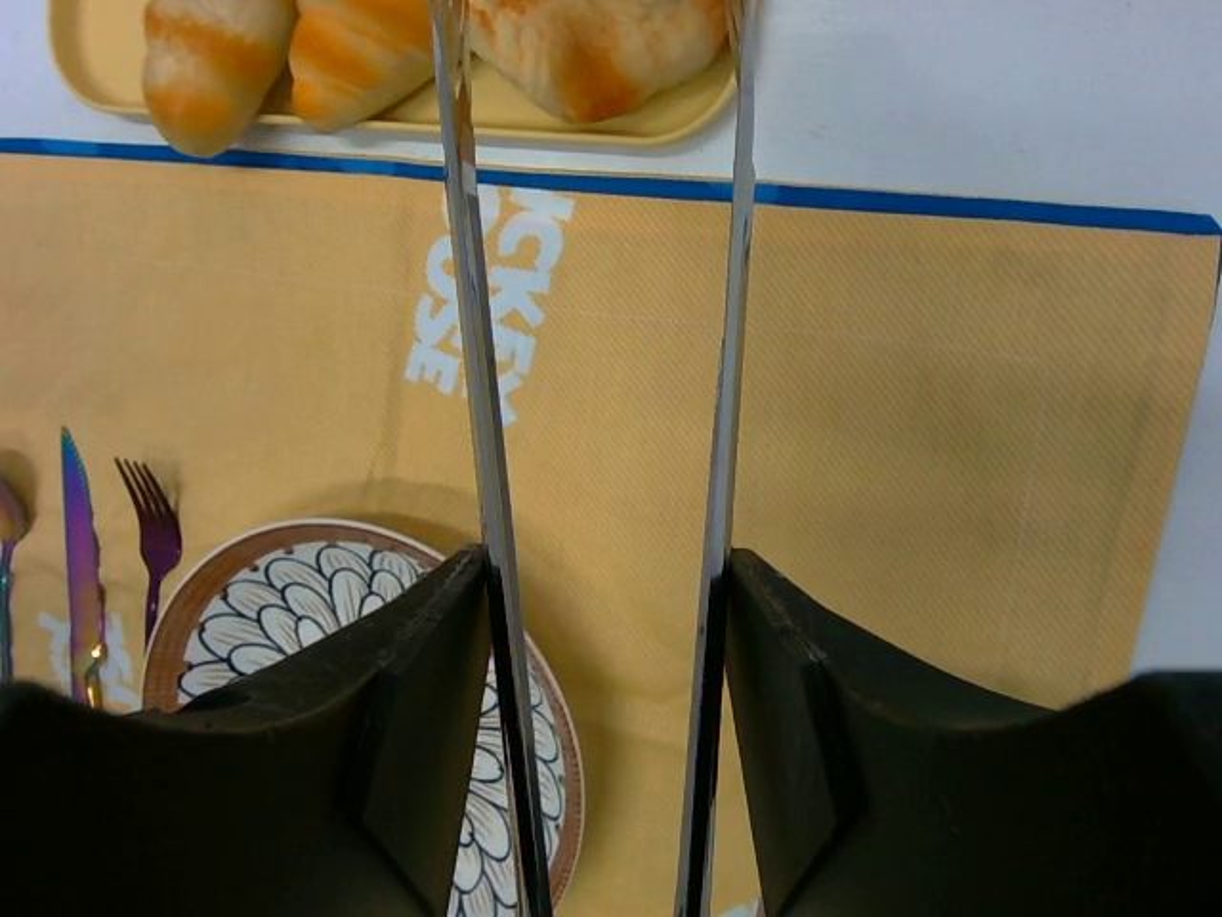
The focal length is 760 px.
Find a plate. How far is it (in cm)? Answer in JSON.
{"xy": [287, 583], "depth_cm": 32.8}
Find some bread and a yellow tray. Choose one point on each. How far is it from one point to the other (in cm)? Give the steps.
Bread: pixel (214, 52), depth ≈ 27.9 cm
Yellow tray: pixel (96, 33), depth ≈ 33.2 cm
Difference across the image ≈ 8.9 cm
Depth difference = 33.2 - 27.9 = 5.3 cm
Straight-line distance = sqrt(difference across the image^2 + depth difference^2) = sqrt(8.9^2 + 5.3^2) = 10.4 cm
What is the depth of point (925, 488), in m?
0.269
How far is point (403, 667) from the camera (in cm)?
8.7
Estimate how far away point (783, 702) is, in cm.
9.2
